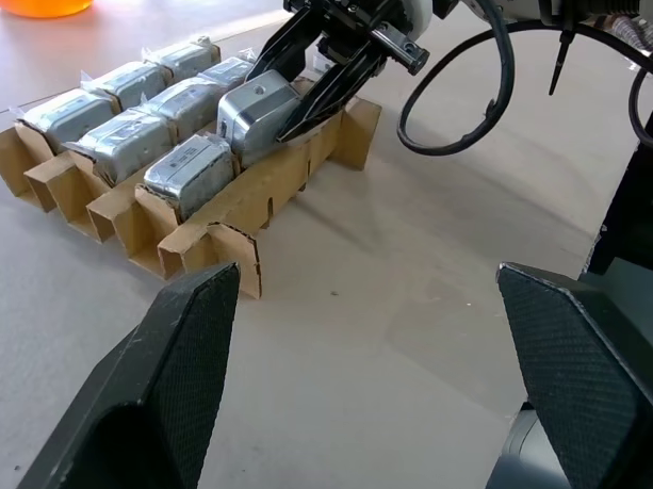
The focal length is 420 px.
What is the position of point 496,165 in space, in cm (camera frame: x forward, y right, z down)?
(32.6, 13.4, -6.2)

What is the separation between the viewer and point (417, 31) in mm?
256

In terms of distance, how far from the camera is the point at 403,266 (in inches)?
9.49

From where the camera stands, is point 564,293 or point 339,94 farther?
point 339,94

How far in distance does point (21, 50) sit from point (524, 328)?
444 millimetres

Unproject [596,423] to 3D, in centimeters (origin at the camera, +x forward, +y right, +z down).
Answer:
(6.4, 4.2, 2.8)

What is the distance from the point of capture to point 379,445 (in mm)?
169

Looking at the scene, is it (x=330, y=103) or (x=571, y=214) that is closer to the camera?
(x=330, y=103)

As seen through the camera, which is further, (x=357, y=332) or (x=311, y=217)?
(x=311, y=217)

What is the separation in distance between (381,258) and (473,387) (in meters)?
0.086

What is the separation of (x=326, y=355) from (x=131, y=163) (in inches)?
5.60

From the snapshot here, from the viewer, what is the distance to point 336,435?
0.170 m

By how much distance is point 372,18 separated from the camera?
0.735 feet

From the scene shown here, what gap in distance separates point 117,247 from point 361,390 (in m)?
0.147

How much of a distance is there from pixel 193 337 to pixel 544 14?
0.274 m

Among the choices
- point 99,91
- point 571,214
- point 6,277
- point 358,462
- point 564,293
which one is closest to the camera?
point 564,293

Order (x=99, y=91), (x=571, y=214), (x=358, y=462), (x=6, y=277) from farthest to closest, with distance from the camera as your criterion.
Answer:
(x=571, y=214)
(x=99, y=91)
(x=6, y=277)
(x=358, y=462)

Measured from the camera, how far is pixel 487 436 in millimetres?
178

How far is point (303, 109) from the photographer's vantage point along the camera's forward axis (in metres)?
0.233

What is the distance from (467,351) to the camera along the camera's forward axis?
0.206 metres

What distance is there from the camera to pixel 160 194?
20.5cm

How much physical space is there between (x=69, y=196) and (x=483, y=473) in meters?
0.239

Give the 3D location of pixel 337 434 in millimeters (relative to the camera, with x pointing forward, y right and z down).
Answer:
(170, 4, 78)
